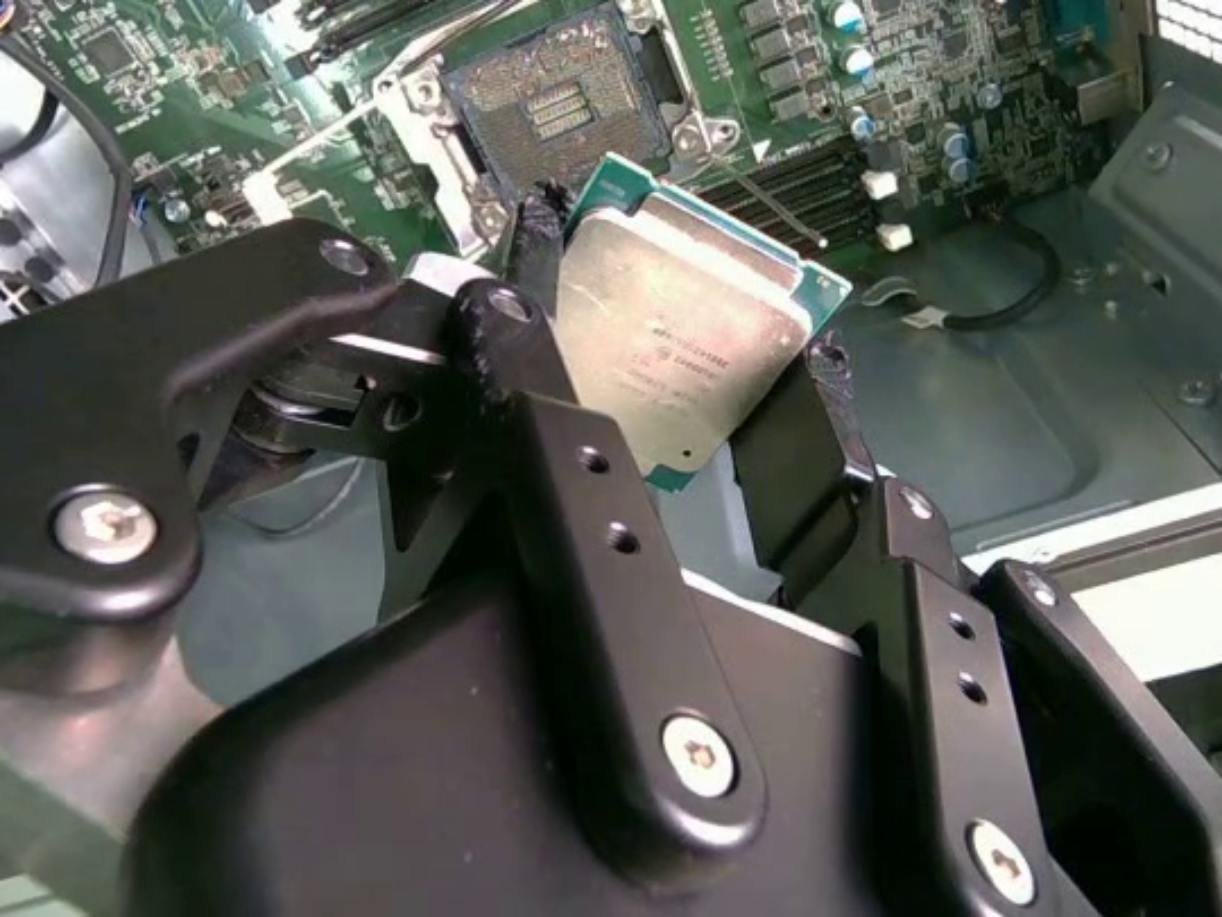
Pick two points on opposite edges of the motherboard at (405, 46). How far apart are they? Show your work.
Actual size ≈ 32.2 cm
Edge pixels: (32, 46), (1066, 46)
Size in the image = 1066 - 32 = 1034 px
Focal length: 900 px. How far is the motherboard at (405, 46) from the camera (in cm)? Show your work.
Distance from the camera = focal length × actual size / size in the image = 900 × 32.2 / 1034 = 28.0 cm
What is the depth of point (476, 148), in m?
0.290
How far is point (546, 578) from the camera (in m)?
0.077
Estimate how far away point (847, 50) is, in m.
0.276
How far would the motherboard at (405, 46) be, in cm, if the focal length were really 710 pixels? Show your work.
Distance from the camera = focal length × actual size / size in the image = 710 × 32.2 / 1034 = 22.1 cm
